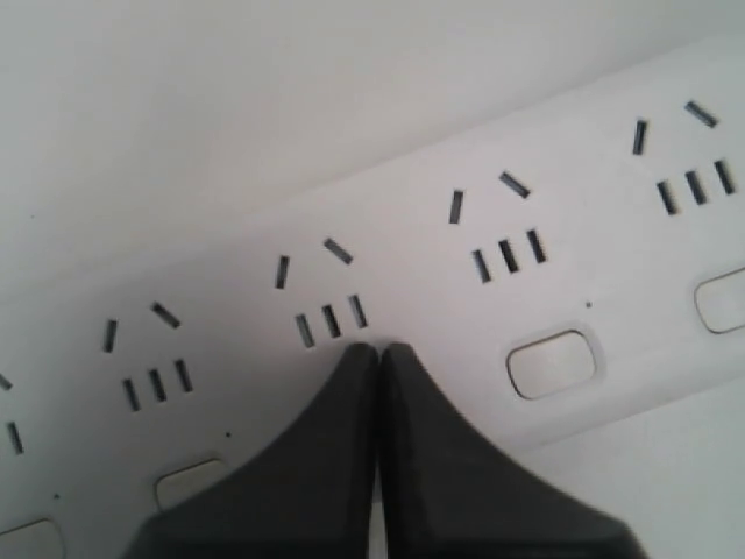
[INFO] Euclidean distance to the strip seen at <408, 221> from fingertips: 4 centimetres
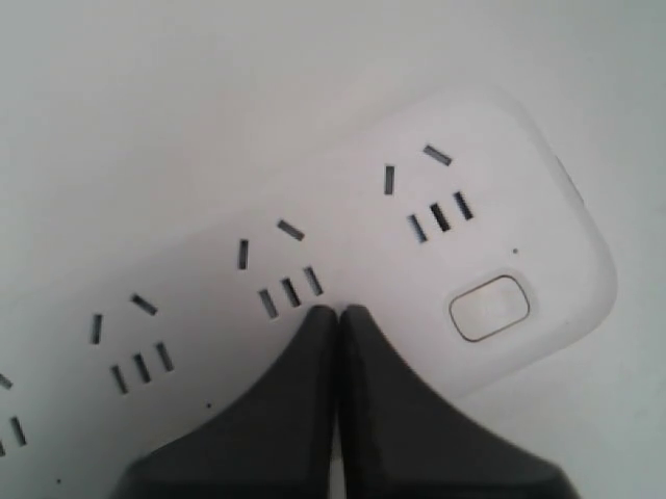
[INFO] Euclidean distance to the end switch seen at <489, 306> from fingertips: 4 centimetres
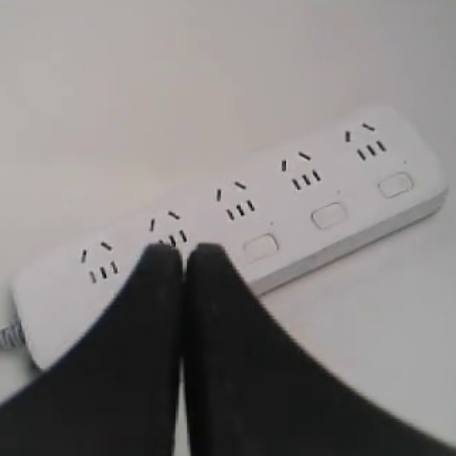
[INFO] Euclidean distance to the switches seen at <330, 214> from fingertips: 29 centimetres
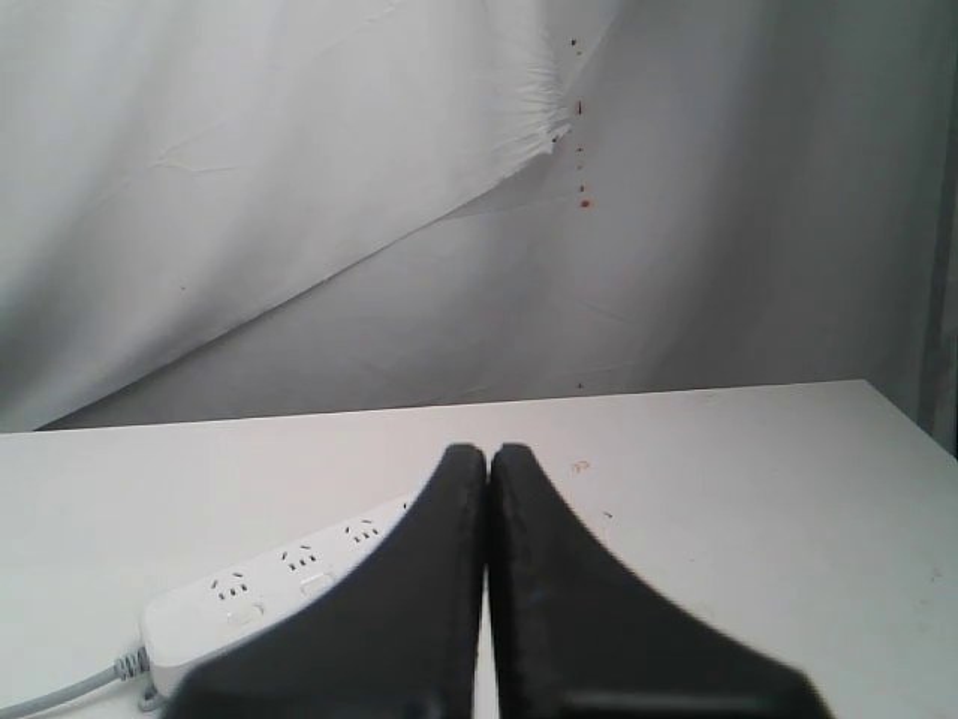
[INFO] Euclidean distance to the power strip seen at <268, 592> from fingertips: 35 centimetres
